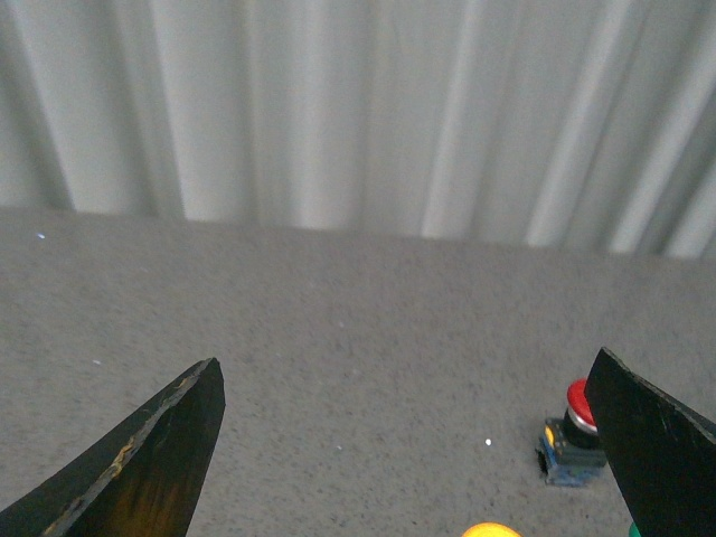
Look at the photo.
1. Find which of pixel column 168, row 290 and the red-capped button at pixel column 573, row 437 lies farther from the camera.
Pixel column 168, row 290
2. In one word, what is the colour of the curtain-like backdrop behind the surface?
White
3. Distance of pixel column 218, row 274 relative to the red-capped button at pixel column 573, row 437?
About 38.5 cm
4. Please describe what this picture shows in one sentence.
Two dark gripper fingers frame a speckled grey surface on which a small red-topped object with a dark base sits at the right, with a rounded yellow object at the bottom edge and a pale curtain behind.
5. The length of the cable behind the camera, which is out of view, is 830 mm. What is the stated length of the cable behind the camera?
The cable is stated to be 830 mm long.
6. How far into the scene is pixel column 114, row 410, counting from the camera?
About 34.2 cm
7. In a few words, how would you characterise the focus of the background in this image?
Soft and slightly blurred.
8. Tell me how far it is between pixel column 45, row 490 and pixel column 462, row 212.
About 57.0 cm
